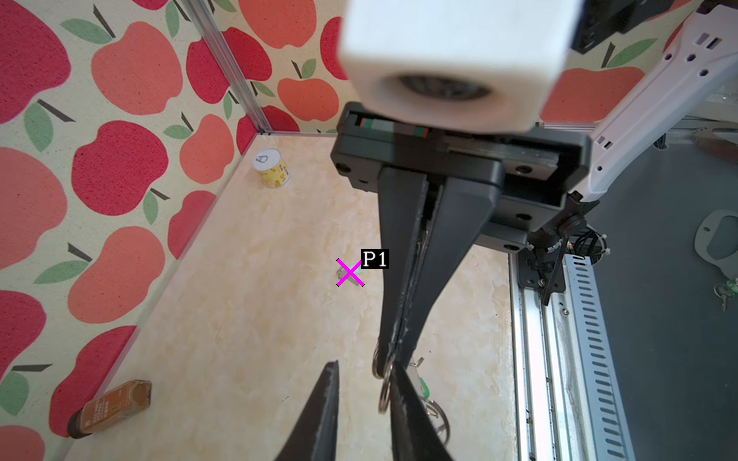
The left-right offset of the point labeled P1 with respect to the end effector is 19 millimeters to the left.
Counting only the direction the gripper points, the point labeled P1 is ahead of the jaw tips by 366 millimeters.
